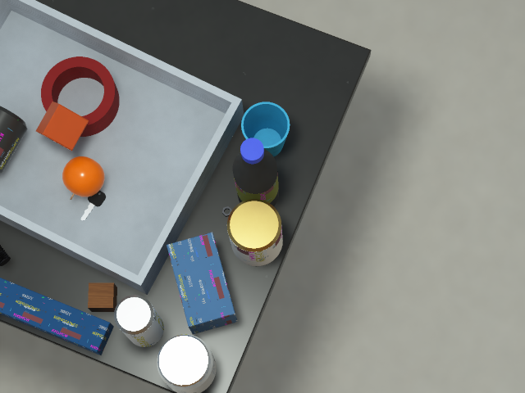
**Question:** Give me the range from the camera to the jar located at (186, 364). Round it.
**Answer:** Around 6 feet

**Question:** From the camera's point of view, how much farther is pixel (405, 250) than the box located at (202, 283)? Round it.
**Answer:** Around 2 feet

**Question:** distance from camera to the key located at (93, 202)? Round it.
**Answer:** Around 6 feet

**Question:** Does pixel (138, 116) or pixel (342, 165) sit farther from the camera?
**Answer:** Pixel (342, 165)

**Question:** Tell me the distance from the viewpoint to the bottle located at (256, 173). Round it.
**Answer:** Around 6 feet

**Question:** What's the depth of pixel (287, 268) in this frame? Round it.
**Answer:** Around 8 feet

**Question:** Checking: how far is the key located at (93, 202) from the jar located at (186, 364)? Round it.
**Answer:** Around 1 foot

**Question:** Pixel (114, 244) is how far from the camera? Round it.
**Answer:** Around 6 feet

